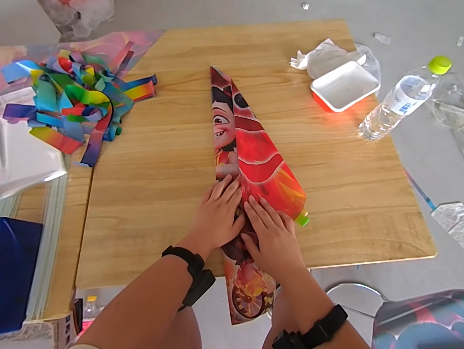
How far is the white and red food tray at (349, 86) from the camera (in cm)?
64.0
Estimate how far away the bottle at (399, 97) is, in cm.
50.5
